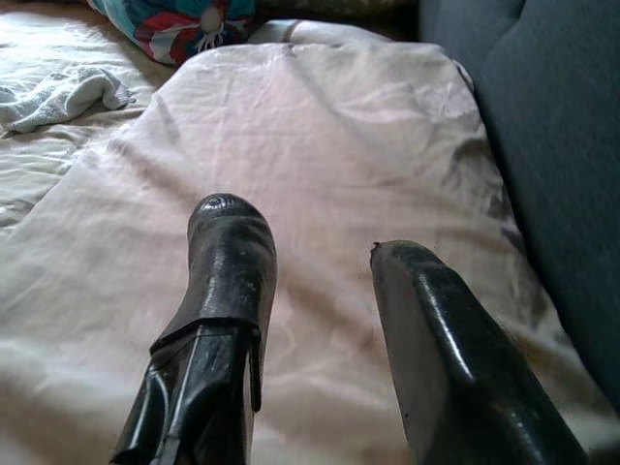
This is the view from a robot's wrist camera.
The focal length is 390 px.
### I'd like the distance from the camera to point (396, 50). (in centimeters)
Somewhere near 42.1 centimeters.

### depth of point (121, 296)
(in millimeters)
It's about 213 millimeters away.

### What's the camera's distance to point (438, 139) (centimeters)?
I'd say 30.9 centimeters.

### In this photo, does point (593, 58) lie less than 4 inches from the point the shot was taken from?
No.

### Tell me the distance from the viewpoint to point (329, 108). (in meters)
The camera is 0.349 meters from point (329, 108).

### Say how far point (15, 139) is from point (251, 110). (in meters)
~0.419 meters

